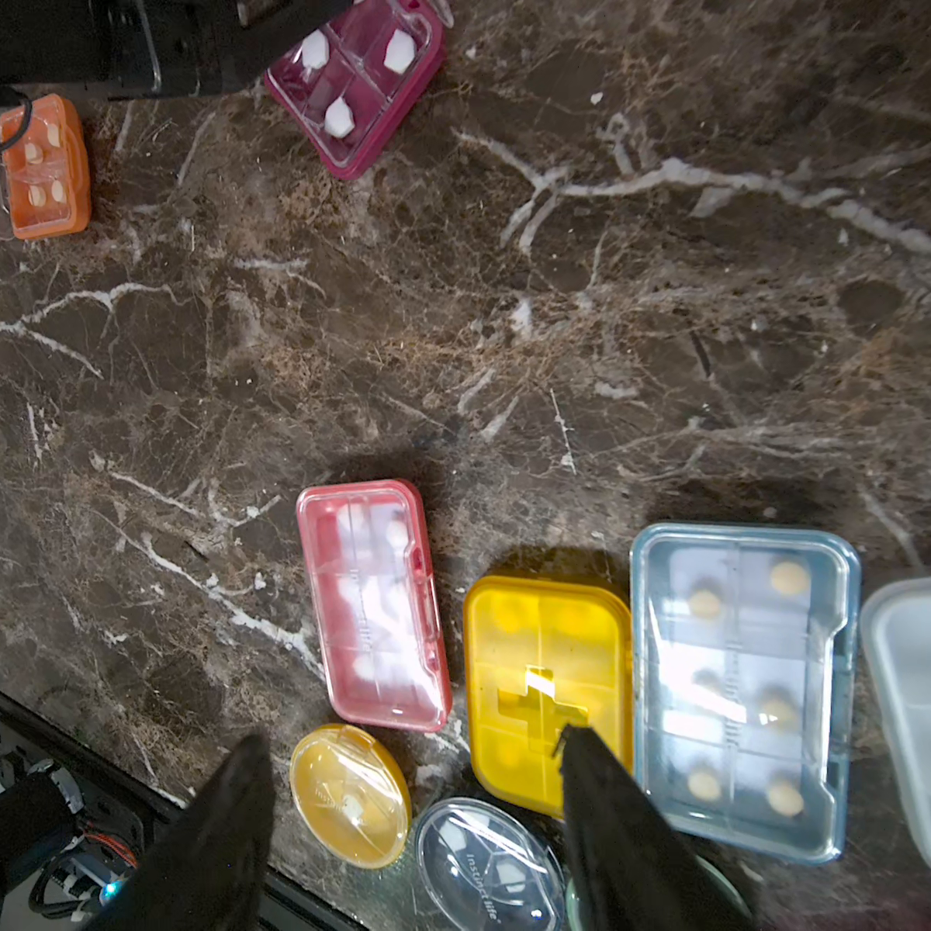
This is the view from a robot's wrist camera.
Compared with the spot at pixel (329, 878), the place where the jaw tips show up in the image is higher.
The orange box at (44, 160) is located 39.0 cm from the end effector's fingertips.
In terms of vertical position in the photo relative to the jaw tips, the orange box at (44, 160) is further up.
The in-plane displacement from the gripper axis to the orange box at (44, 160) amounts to 23.2 cm left and 10.0 cm up.
